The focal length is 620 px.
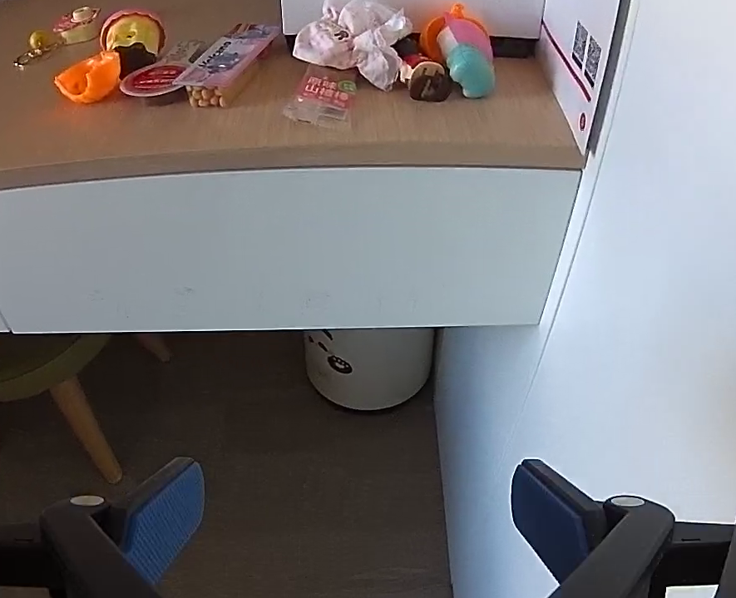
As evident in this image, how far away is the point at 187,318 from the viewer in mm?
530

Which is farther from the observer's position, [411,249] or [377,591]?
[377,591]

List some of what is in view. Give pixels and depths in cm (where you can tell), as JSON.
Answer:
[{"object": "green stool", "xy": [33, 365]}, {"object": "white bin", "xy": [368, 365], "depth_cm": 115.9}]

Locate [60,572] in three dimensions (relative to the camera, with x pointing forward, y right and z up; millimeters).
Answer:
(72, -43, -38)

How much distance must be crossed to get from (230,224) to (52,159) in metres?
0.144

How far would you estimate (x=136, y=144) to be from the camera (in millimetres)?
409

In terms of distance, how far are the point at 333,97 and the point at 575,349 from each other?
0.262 m

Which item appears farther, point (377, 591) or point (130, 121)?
point (377, 591)

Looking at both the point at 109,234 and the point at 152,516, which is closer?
the point at 152,516

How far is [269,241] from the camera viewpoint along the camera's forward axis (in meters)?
0.464

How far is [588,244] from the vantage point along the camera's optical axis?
0.425m

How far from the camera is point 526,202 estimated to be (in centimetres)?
44.3

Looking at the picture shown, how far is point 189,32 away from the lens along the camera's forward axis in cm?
54.1

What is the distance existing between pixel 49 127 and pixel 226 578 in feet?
2.859

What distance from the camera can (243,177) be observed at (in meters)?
0.421

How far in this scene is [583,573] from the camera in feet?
0.228

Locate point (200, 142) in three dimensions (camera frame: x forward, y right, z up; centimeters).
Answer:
(40.9, -11.5, 10.9)

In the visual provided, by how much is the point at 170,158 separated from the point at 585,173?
0.293m
